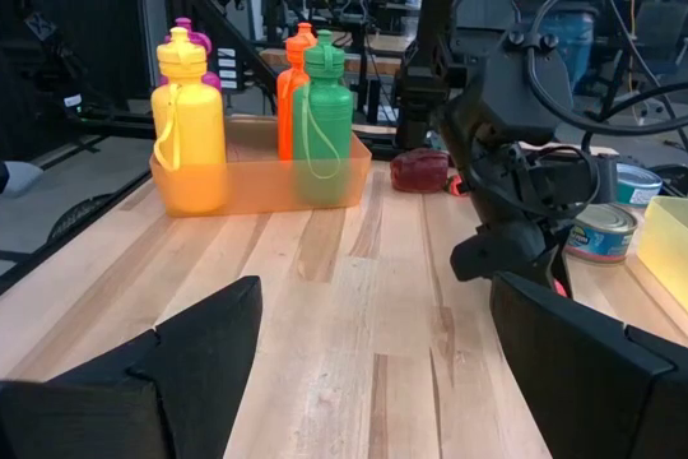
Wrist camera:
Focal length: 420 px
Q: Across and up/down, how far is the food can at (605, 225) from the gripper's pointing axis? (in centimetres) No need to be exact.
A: 26cm right; 10cm down
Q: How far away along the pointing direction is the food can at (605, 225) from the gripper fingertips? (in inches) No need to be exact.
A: approx. 12in
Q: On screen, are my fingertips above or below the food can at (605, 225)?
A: below
